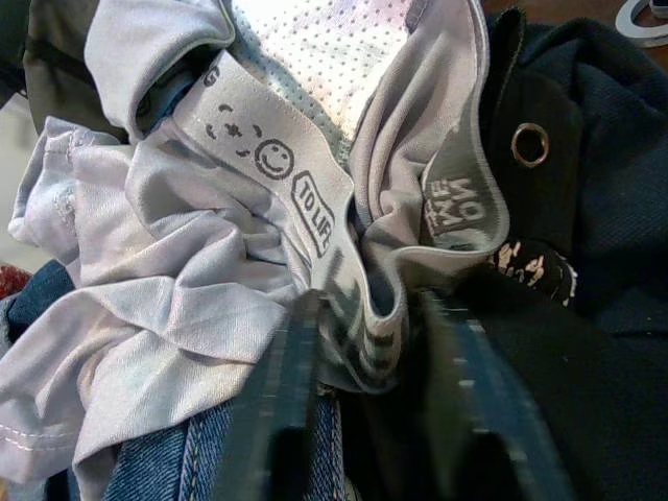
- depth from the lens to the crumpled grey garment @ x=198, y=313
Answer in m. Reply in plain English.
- The range from the camera to the crumpled grey garment @ x=198, y=313 is 0.100 m.
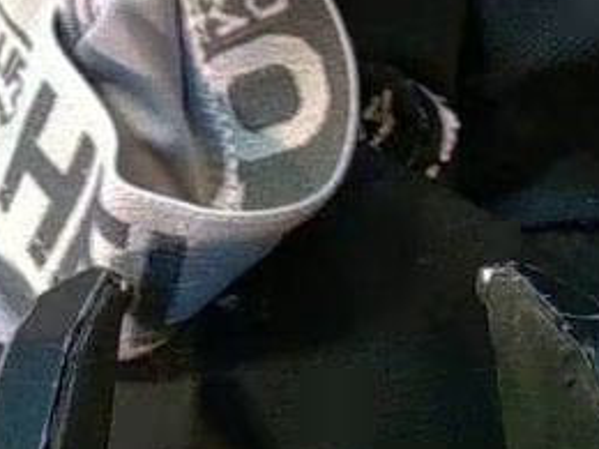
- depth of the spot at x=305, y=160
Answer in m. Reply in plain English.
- The range from the camera to the spot at x=305, y=160 is 0.111 m.
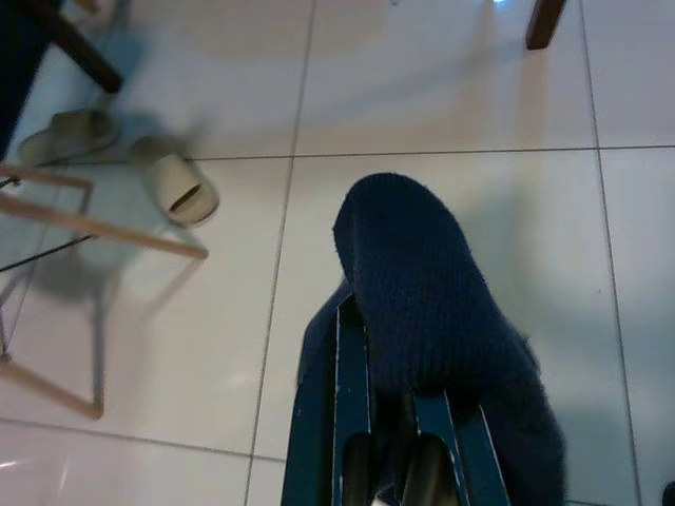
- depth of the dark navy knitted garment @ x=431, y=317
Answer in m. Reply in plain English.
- The range from the camera to the dark navy knitted garment @ x=431, y=317 is 0.074 m.
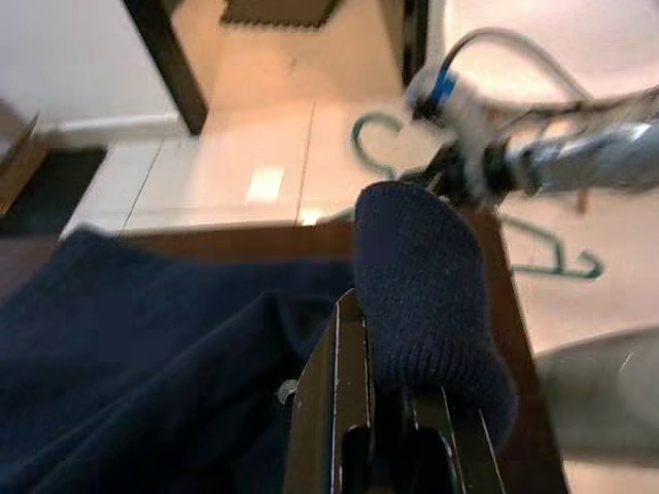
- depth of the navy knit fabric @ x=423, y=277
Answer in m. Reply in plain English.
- The range from the camera to the navy knit fabric @ x=423, y=277 is 0.078 m.
